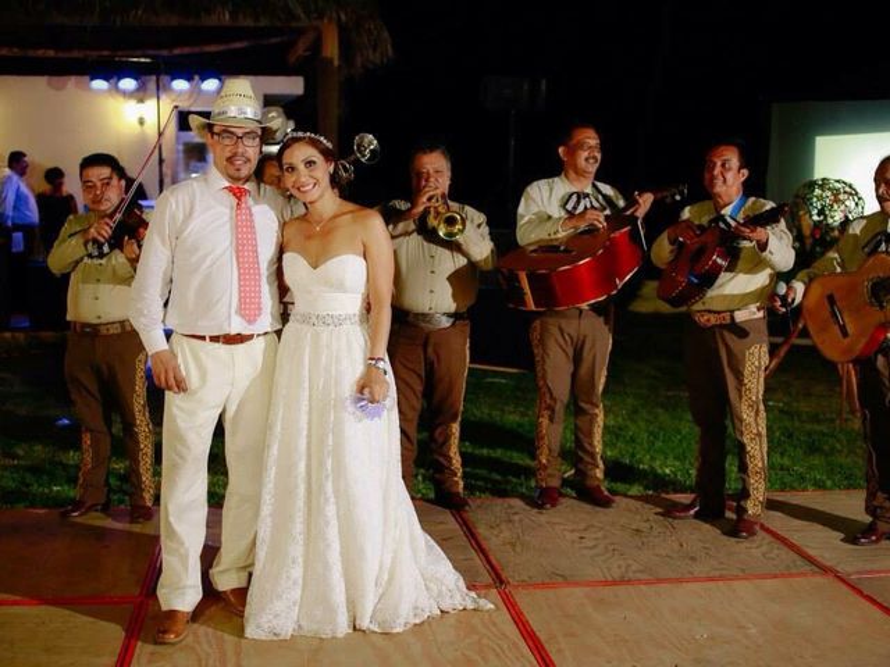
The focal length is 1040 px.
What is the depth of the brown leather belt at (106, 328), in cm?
578.5
